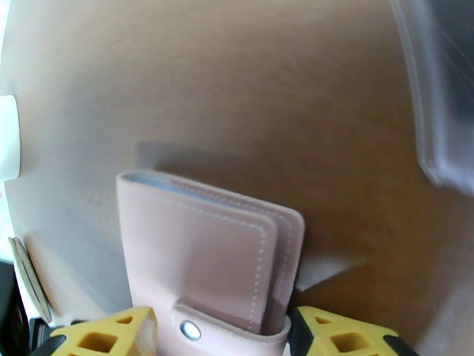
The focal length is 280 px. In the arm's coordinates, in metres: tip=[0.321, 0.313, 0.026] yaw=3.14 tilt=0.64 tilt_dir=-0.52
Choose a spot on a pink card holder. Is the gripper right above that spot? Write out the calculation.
Pink card holder: at (212, 253)
Where the gripper would land: (238, 311)
Error right in the picture ~ -0.006 m
Error up in the picture ~ 0.025 m
Picture right, in the arm's axes = (cos(yaw), sin(yaw)) = (cos(3.14), sin(3.14)) = (-1.000, 0.002)
Picture up, in the arm's axes = (-sin(yaw), cos(yaw)) = (-0.002, -1.000)
Move = error right * picture right + error up * picture up = -0.006 * (-1.000, 0.002) + 0.025 * (-0.002, -1.000) = (0.006, -0.025) m
New position = tip + move = (0.321, 0.313) + (0.006, -0.025) = (0.327, 0.288) m
Length of the move = sqrt(0.006**2 + (-0.025)**2) = 0.026 m
Lined up (within 0.02 m)? 0.026 >= 0.02, so no
